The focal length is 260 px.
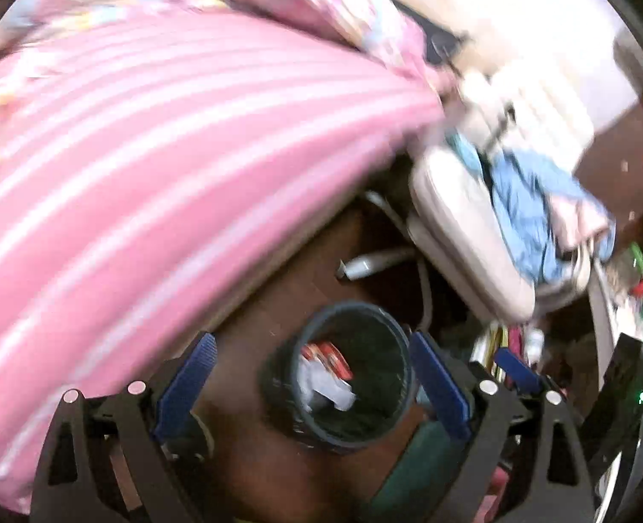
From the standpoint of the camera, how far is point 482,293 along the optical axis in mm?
520

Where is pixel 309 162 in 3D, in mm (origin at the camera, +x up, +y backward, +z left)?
(129, -324, 15)

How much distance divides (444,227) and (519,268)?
0.280 meters

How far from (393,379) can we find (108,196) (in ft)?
1.864

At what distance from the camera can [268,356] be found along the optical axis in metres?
0.645

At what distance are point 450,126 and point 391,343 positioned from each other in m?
0.499

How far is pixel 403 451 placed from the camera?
0.710m

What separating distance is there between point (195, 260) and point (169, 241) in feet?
0.107

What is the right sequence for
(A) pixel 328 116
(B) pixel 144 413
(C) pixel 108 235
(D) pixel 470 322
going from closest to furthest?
(B) pixel 144 413
(C) pixel 108 235
(A) pixel 328 116
(D) pixel 470 322

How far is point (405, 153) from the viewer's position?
687 mm

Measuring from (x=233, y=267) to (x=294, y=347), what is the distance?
0.188 meters

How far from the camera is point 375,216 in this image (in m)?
1.057

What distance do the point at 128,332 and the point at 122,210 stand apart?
4.00 inches

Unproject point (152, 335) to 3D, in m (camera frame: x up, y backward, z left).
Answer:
(-0.066, -0.193, 0.150)

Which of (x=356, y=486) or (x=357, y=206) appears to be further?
(x=357, y=206)

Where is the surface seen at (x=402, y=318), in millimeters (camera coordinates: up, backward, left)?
(-207, -921, -300)

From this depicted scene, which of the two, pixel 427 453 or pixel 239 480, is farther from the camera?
pixel 427 453

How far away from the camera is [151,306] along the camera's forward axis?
0.189m

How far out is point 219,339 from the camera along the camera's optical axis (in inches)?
23.61

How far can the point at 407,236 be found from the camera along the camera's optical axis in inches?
35.69

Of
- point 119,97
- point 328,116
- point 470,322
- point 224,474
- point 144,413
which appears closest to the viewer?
point 144,413

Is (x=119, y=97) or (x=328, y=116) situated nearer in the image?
(x=119, y=97)

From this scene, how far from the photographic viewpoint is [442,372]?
8.2 cm
